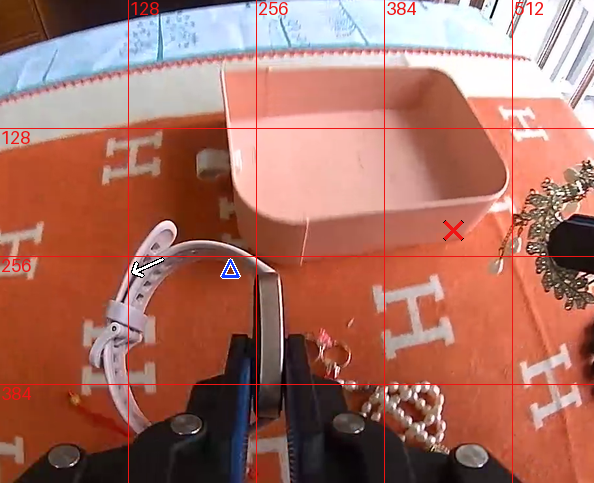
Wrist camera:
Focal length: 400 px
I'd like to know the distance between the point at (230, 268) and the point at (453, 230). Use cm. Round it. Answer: 14 cm
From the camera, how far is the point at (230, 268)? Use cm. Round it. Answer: 24 cm
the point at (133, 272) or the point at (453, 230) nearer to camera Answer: The point at (133, 272)
